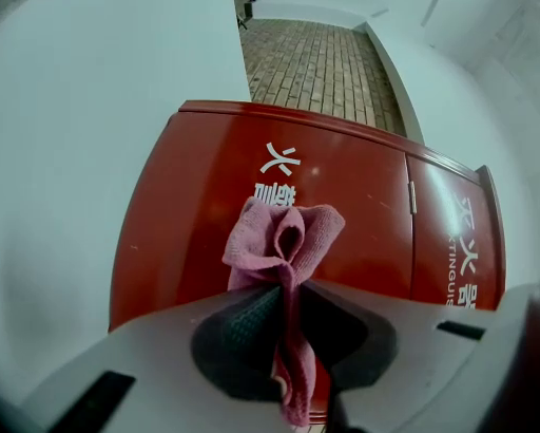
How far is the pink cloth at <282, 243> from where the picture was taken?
It's about 0.106 m away.
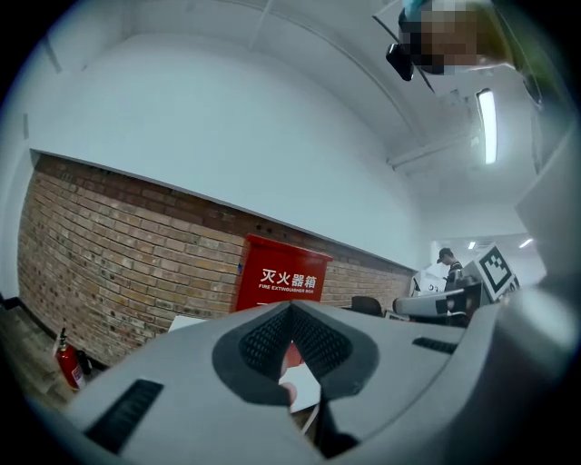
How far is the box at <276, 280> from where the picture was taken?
It's about 0.464 m away.
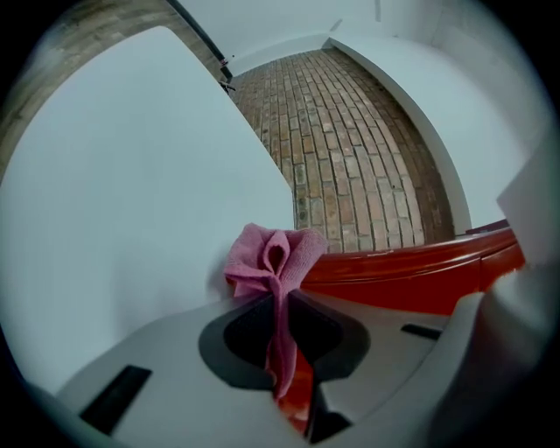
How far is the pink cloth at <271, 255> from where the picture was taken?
It's about 0.106 m away.
